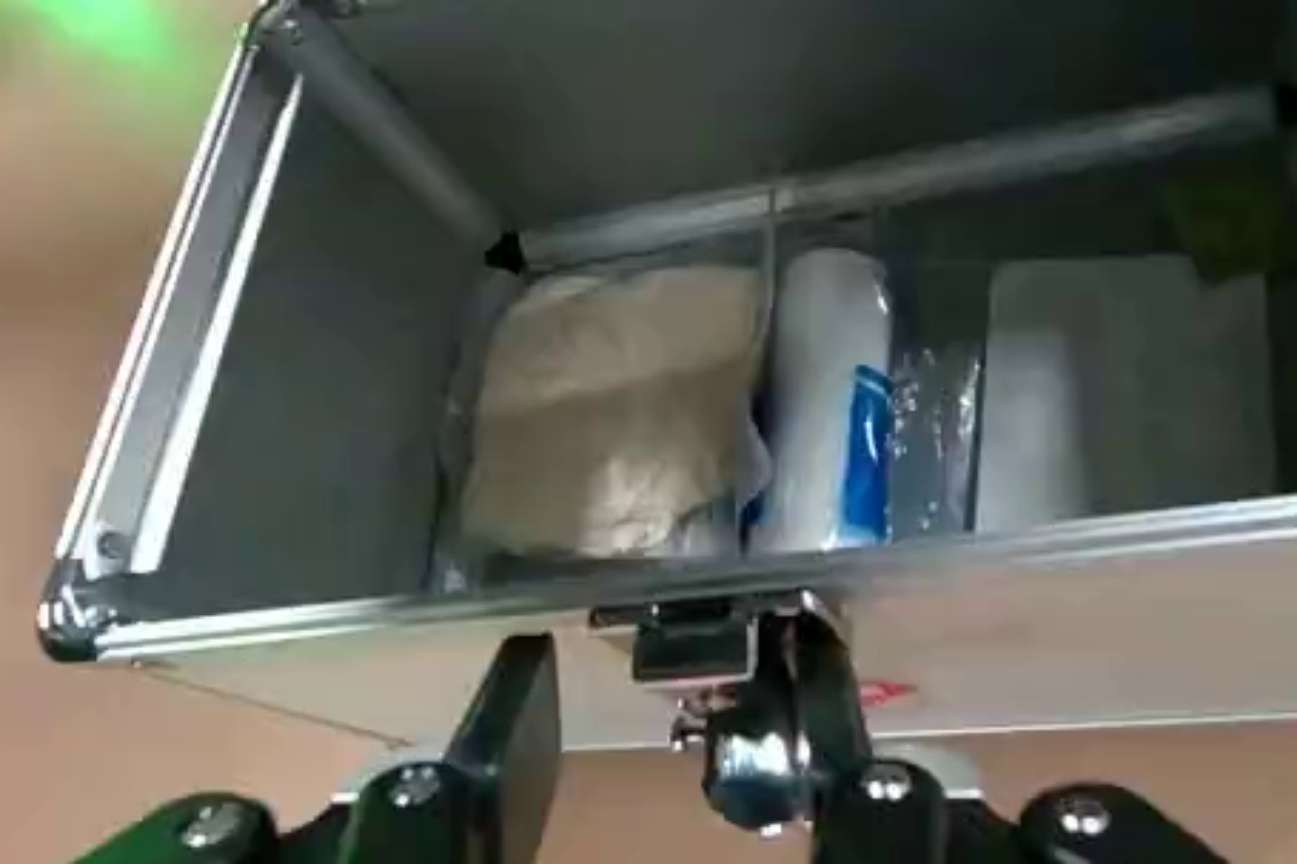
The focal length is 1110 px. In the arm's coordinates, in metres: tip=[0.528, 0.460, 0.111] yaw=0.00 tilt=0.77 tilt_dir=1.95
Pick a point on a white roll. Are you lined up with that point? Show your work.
White roll: at (833, 312)
Going straight down, the gripper lands at: (678, 688)
Gap right in the picture ≈ 0.006 m
Gap up in the picture ≈ 0.109 m
Picture right, in the arm's axes = (cos(yaw), sin(yaw)) = (cos(0.00), sin(0.00)) = (1.000, 0.000)
Picture up, in the arm's axes = (-sin(yaw), cos(yaw)) = (0.000, 1.000)
Move = gap right · picture right + gap up · picture up = 0.006 · (1.000, 0.000) + 0.109 · (0.000, 1.000) = (0.006, 0.109) m
New position = tip + move = (0.528, 0.460) + (0.006, 0.109) = (0.534, 0.569) m
Length of the move = √(0.006² + 0.109²) = 0.109 m
Lined up (within 0.02 m)? 0.109 ≥ 0.02, so no
